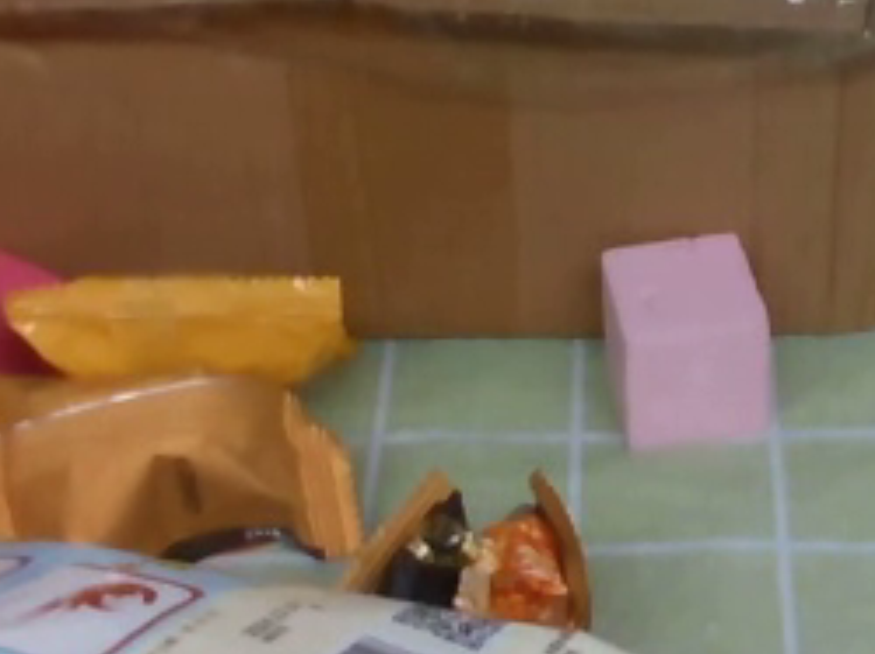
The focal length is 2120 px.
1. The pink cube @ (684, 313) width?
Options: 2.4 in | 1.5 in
1.5 in
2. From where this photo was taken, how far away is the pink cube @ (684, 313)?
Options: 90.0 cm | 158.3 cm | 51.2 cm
51.2 cm
